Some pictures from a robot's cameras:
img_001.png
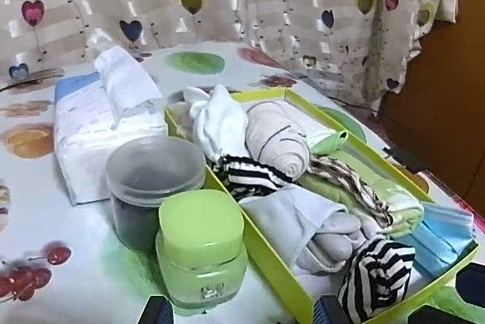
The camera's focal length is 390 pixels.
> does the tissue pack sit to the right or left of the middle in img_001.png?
left
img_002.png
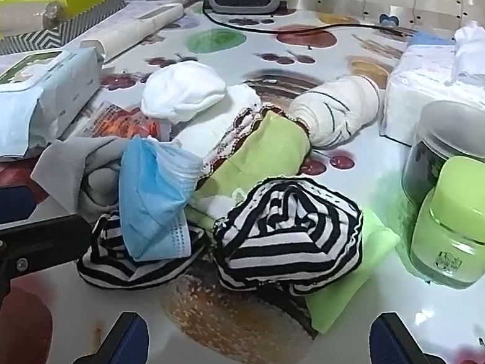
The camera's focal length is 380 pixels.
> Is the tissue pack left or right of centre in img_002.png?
right
